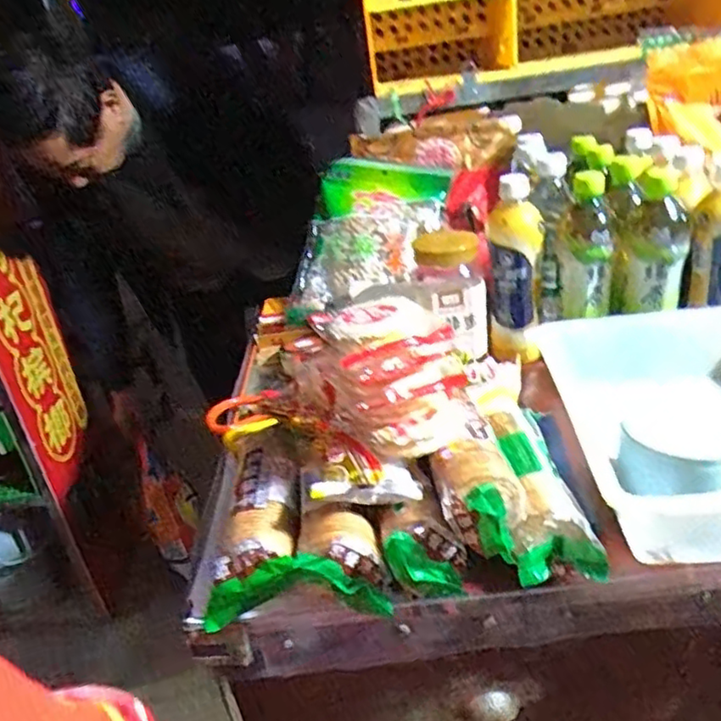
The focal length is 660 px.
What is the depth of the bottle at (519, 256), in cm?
76.6
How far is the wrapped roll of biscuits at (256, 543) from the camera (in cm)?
54.0
